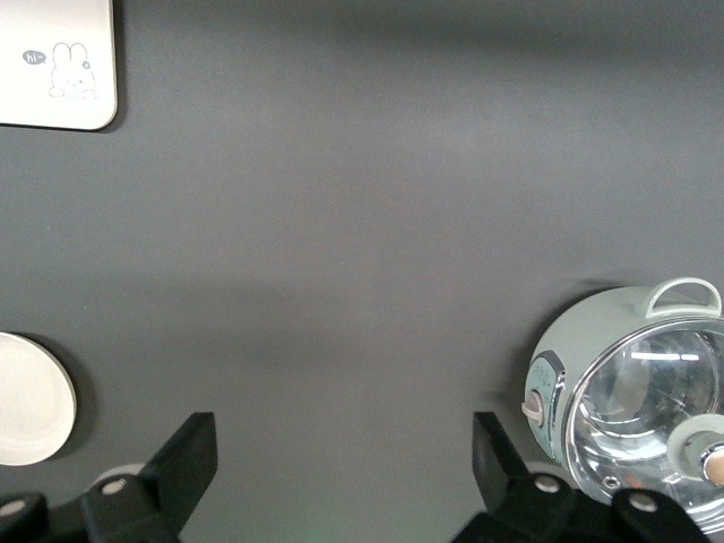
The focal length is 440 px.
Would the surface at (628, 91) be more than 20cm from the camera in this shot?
yep
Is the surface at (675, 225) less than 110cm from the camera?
yep
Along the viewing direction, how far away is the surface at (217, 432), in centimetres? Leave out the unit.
61.7
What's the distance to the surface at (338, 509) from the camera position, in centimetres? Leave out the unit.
63.3
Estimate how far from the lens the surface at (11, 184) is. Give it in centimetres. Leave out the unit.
55.7
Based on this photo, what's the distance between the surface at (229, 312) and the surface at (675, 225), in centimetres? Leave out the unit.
57.1
